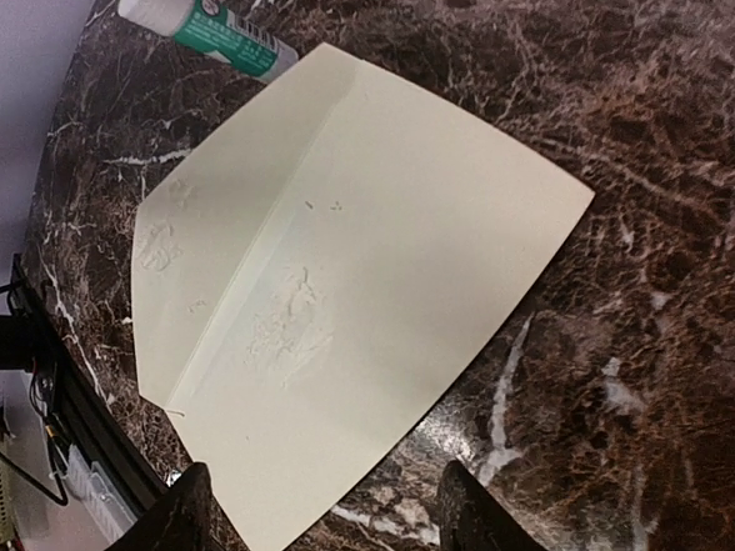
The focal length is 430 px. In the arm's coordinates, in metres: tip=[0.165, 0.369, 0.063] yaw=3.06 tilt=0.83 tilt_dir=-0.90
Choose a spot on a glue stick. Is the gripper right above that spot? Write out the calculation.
Glue stick: pixel (204, 23)
Spot straight below the gripper: (426, 430)
Error right in the picture: about -0.062 m
Error up in the picture: about 0.158 m
Picture right, in the arm's axes = (cos(yaw), sin(yaw)) = (cos(3.06), sin(3.06)) = (-0.997, 0.082)
Picture up, in the arm's axes = (-sin(yaw), cos(yaw)) = (-0.082, -0.997)
Move = error right * picture right + error up * picture up = -0.062 * (-0.997, 0.082) + 0.158 * (-0.082, -0.997) = (0.049, -0.163) m
Goal = tip + move = (0.165, 0.369) + (0.049, -0.163) = (0.214, 0.206) m
Distance to move = sqrt(0.049^2 + (-0.163)^2) = 0.170 m
Lined up (within 0.02 m)? 0.170 >= 0.02, so no
